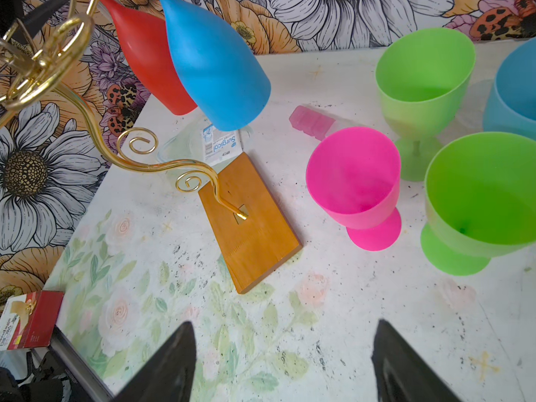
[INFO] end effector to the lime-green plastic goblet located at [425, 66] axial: 24cm
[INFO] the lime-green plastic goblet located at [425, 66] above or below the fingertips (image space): above
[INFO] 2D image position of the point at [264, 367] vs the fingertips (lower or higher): lower
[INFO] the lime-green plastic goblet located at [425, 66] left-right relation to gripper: right
